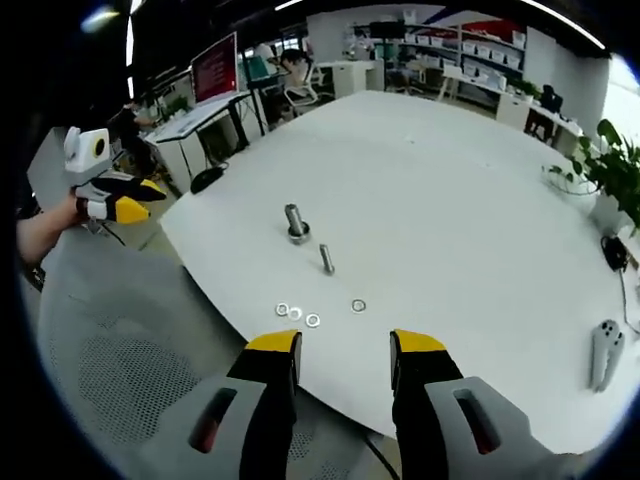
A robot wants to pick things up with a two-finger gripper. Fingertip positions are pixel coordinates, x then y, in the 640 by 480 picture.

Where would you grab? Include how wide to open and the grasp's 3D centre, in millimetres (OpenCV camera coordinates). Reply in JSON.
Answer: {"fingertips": [[282, 227], [308, 217]], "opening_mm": 43, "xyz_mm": [-63, -26, 312]}

